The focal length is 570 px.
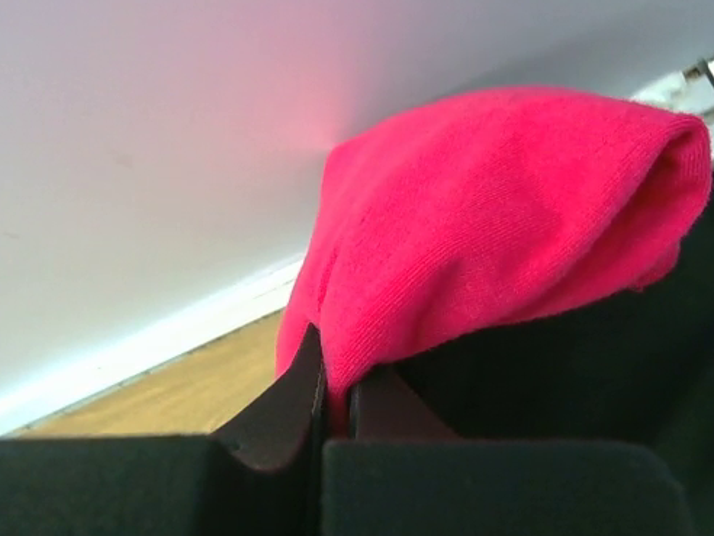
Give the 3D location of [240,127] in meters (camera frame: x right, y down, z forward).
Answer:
(-0.053, -0.063, 0.257)

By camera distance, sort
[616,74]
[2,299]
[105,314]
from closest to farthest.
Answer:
[616,74] → [2,299] → [105,314]

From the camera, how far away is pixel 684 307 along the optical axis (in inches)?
9.95

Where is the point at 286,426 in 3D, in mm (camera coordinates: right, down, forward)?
(-10, 23, 83)

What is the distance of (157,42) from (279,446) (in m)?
0.17

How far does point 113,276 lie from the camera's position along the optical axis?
0.36 metres

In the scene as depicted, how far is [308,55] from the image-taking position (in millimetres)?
227

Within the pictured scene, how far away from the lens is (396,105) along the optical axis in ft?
0.91

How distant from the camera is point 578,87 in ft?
1.01

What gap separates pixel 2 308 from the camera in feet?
1.17

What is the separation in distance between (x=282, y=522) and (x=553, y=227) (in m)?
0.08

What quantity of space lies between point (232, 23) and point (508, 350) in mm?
174

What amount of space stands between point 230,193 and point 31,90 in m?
0.12

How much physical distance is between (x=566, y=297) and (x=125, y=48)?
167mm

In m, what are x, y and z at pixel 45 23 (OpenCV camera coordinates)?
(-0.098, -0.077, 0.180)

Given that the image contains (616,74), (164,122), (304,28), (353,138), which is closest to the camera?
(304,28)

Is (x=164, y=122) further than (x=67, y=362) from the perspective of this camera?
No

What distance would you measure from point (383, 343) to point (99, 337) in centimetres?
40.6

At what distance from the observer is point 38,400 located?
52.7cm

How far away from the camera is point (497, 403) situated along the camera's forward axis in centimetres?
25.2

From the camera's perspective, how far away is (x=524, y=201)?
0.367 feet

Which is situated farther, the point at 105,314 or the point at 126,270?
the point at 105,314

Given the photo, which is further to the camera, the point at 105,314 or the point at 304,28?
the point at 105,314
